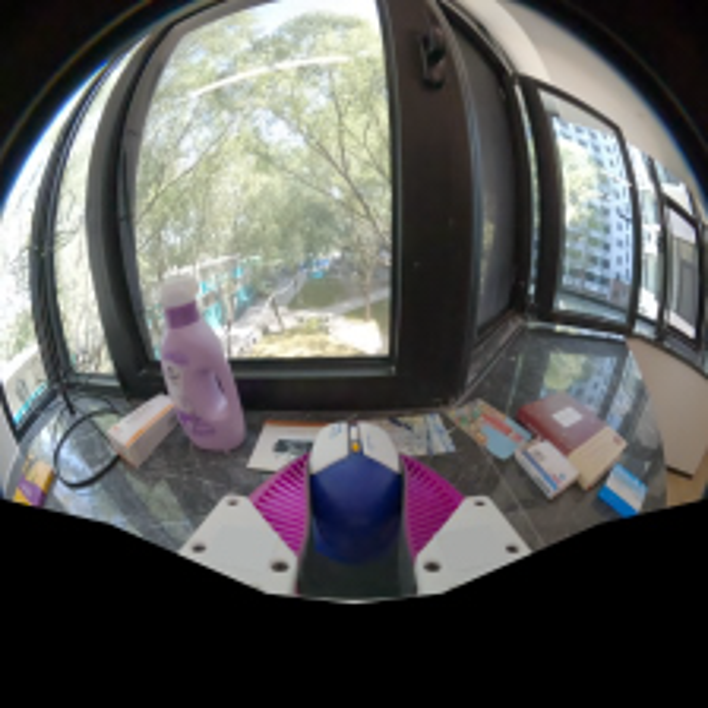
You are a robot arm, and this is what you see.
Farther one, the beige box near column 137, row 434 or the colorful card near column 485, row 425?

colorful card

